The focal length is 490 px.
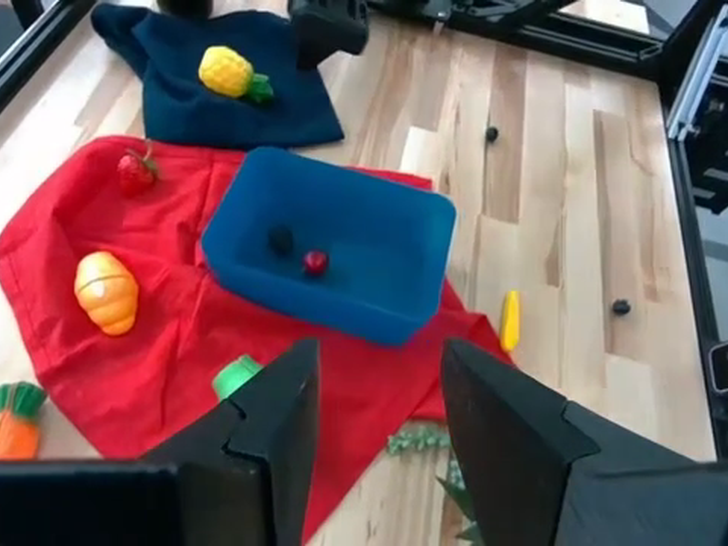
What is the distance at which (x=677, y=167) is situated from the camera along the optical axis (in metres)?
0.61

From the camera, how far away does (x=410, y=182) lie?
522 millimetres

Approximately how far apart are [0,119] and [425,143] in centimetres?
44.5

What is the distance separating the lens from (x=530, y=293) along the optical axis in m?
0.48

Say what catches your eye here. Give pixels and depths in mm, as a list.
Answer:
- strawberry [137, 170]: 445 mm

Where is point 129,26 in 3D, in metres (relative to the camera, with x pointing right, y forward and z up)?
(-0.260, 0.533, 0.273)

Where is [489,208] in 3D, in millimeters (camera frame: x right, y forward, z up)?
(132, 526, 68)

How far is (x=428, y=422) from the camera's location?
0.40 metres

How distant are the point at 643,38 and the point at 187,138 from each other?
0.63 meters

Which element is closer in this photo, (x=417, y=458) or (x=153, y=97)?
(x=417, y=458)

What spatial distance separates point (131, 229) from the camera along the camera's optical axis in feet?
1.44

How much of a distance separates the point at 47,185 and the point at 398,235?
31.7 centimetres

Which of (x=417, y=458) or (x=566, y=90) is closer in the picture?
(x=417, y=458)

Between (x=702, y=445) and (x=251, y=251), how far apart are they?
43.0 centimetres

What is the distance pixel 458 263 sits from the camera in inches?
19.07

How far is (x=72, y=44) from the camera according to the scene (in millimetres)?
549

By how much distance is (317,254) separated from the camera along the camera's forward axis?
449 millimetres

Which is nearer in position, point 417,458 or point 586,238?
point 417,458
